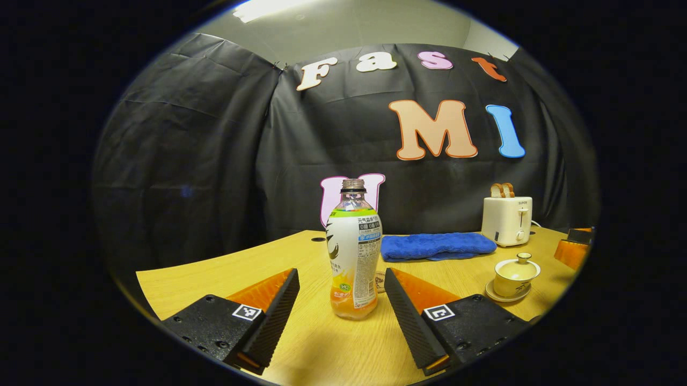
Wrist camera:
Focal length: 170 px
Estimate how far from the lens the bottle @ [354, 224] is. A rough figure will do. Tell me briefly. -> From the viewpoint of this photo, the bottle @ [354, 224] is 17 centimeters away.
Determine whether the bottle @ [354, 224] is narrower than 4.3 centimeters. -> No
